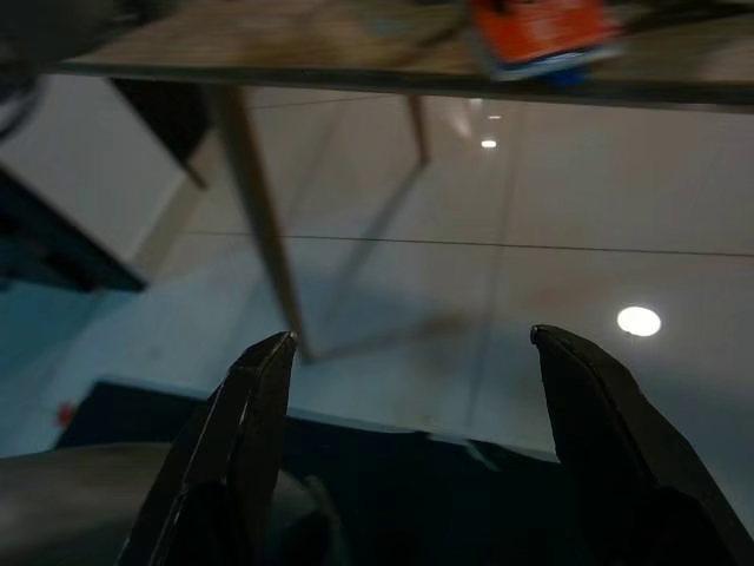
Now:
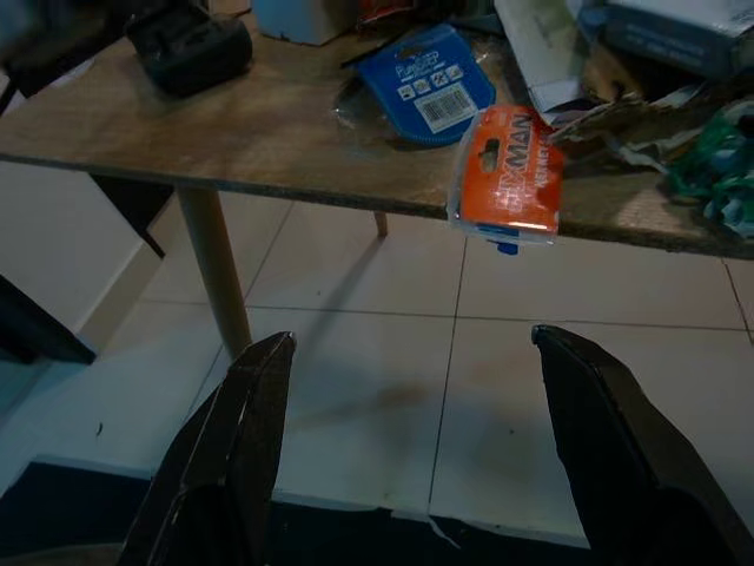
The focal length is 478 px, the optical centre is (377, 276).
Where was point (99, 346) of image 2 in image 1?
[150, 274]
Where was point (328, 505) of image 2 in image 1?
[368, 427]
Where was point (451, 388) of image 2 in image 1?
[493, 317]
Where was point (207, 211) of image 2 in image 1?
[236, 125]
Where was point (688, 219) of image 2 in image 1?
out of view
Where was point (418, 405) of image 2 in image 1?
[459, 333]
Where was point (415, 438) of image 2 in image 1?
[455, 365]
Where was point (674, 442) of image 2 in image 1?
on the gripper
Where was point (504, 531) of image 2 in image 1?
[544, 456]
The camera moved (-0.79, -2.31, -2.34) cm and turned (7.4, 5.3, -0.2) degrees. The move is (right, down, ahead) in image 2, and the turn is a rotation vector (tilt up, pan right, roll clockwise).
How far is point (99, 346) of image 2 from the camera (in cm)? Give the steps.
Same point in image 1: (150, 274)
Lens distortion: small
With the camera's turn undone = (150, 274) rotated by (-7.4, -5.3, 0.2) degrees = (91, 337)
Disparity in y = 337 - 346 = -9 px, too small to triangulate
Depth ~ 122.9 cm
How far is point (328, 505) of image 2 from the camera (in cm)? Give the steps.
Same point in image 1: (368, 427)
Lens distortion: small
With the camera's turn undone = (368, 427) rotated by (-7.4, -5.3, 0.2) degrees = (321, 499)
Disparity in x = 321 - 328 = -7 px, too small to triangulate
Depth ~ 86.1 cm
